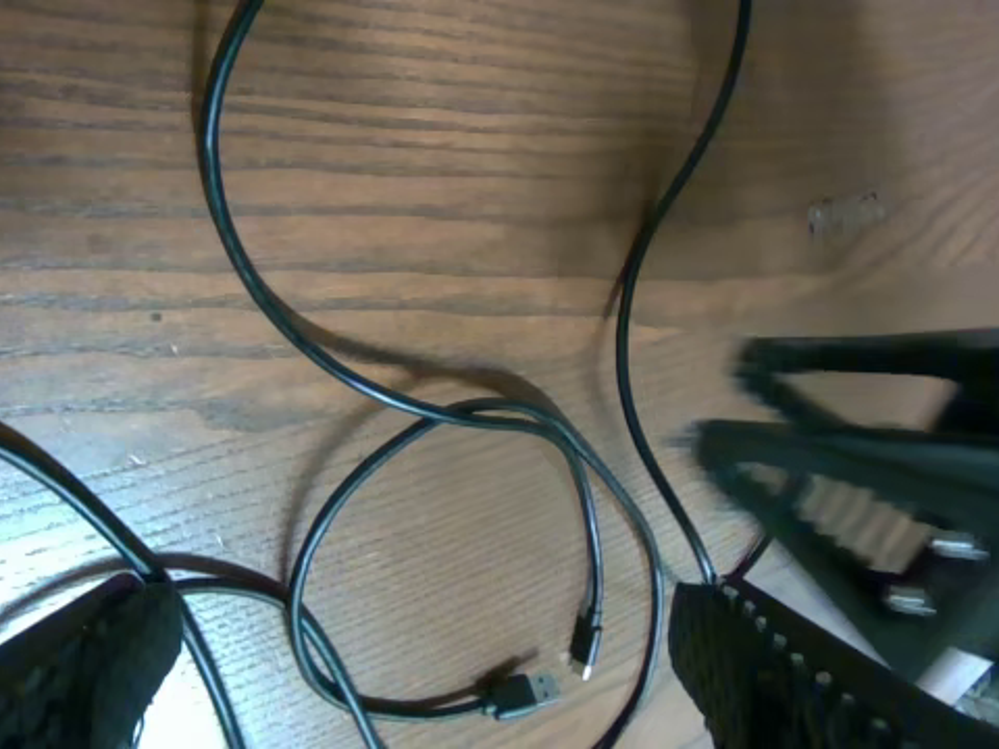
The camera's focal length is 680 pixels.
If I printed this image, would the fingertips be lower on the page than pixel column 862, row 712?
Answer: No.
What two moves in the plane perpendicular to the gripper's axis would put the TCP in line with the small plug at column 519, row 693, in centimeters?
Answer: Go 3.8cm right and 16.9cm down.
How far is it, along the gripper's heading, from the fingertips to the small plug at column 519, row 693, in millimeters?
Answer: That'd be 122mm.
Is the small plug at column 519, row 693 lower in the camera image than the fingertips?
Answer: Yes.
